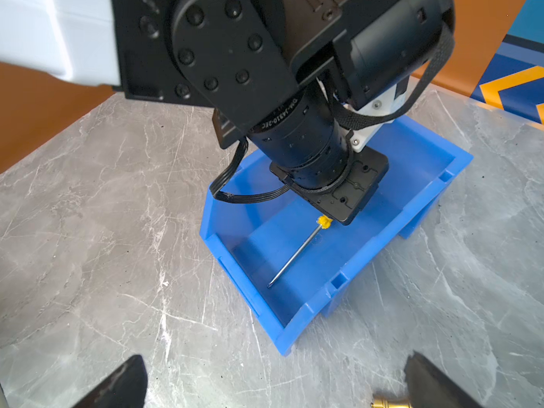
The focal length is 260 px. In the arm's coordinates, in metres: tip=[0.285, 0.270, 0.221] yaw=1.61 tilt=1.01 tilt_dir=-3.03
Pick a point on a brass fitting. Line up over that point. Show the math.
Brass fitting: at (384, 407)
Where the gripper would land: (297, 378)
Error right in the image: about 0.078 m
Error up in the image: about -0.023 m
Image right, in the arm's axes = (cos(yaw), sin(yaw)) = (cos(1.61), sin(1.61)) = (-0.039, 0.999)
Image up, in the arm's axes = (-sin(yaw), cos(yaw)) = (-0.999, -0.039)
Move = error right * image right + error up * image up = 0.078 * (-0.039, 0.999) + (-0.023) * (-0.999, -0.039) = (0.020, 0.079) m
Target = tip + move = (0.285, 0.270) + (0.020, 0.079) = (0.305, 0.349) m
Length of the move = sqrt(0.020^2 + 0.079^2) = 0.081 m
Lined up already (within 0.02 m)? 0.081 >= 0.02, so no
